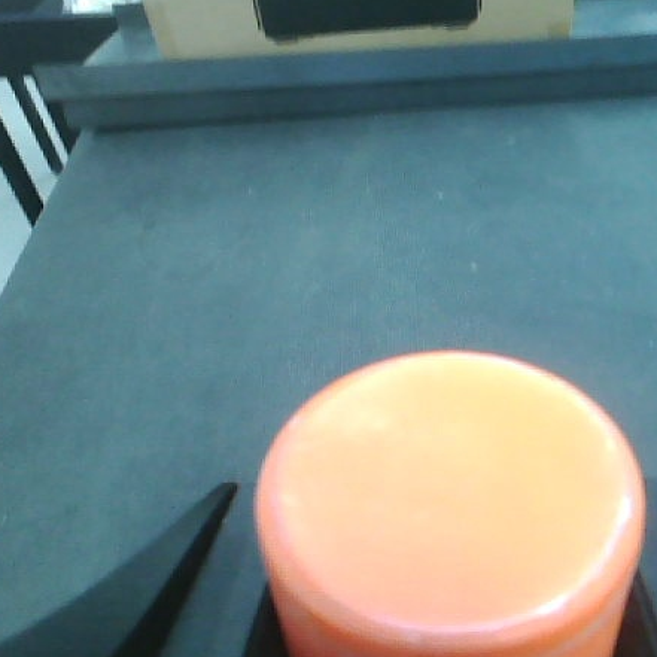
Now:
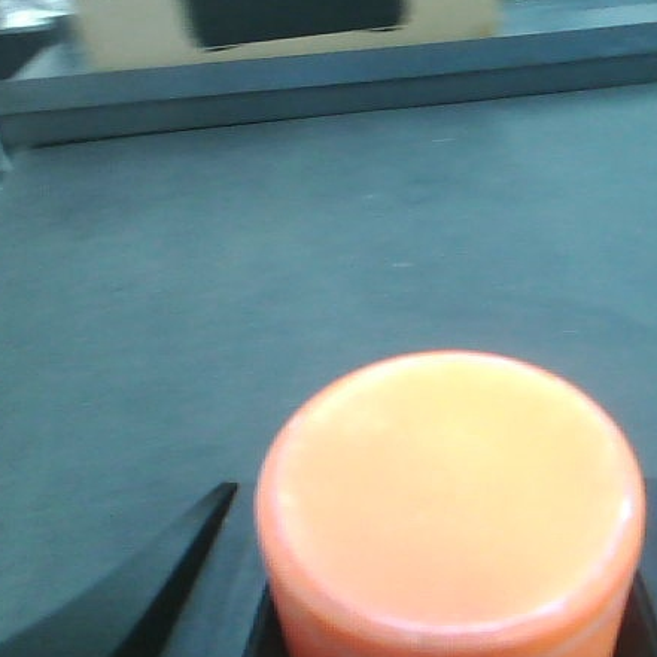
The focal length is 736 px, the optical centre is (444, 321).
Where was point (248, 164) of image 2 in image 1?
[313, 158]
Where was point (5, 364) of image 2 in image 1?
[74, 349]
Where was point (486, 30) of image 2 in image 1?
[560, 31]
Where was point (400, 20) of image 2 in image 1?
[473, 18]
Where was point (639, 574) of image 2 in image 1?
on the gripper
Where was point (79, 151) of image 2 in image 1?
[146, 139]
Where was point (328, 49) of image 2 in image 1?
[399, 45]
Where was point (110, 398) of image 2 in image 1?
[180, 389]
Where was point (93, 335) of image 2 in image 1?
[161, 325]
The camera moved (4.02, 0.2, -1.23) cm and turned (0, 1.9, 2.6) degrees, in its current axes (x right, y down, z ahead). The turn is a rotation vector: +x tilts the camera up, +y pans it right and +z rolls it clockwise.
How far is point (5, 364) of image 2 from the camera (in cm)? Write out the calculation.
In image 1: (74, 349)
Lens distortion: small
Corrected for the turn = (74, 349) rotated by (0, -1.9, -2.6) degrees = (45, 367)
Parallax in x = 45 − 5 = 40 px
Pixels from centre = 45 − 444 = -399 px
Depth = (focal length × move right − pixels from centre × move ahead) / parallax = (736 × 4.02 − (-399) × (-1.23)) / 40 = (2958.72 − 490.77) / 40 = 2467.95 / 40 = 61.7 cm
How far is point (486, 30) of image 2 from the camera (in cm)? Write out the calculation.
In image 1: (560, 31)
Lens distortion: small
Corrected for the turn = (560, 31) rotated by (0, -1.9, -2.6) degrees = (522, 28)
Parallax in x = 522 − 486 = 36 px
Pixels from centre = 522 − 444 = 78 px
Depth = (focal length × move right − pixels from centre × move ahead) / parallax = (736 × 4.02 − 78 × (-1.23)) / 36 = (2958.72 − (-95.94)) / 36 = 3054.66 / 36 = 84.9 cm
